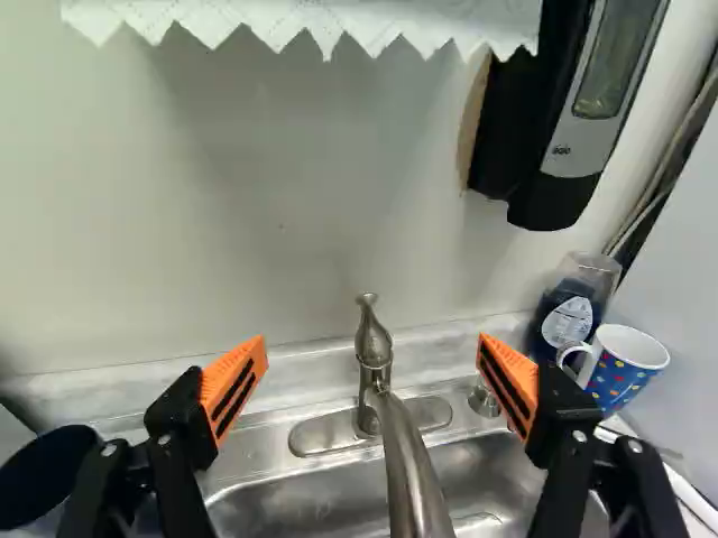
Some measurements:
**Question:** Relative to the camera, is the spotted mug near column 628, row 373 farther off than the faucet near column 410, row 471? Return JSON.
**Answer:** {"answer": true}

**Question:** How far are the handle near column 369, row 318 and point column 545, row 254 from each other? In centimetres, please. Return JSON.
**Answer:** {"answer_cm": 34.9}

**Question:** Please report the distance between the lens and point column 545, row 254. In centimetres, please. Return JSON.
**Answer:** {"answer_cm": 46.1}

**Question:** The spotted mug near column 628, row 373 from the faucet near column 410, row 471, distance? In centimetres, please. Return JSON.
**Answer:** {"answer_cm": 37.6}

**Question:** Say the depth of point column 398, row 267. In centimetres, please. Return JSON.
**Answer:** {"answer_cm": 41.2}

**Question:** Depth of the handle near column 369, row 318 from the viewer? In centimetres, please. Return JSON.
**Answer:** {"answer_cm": 31.7}

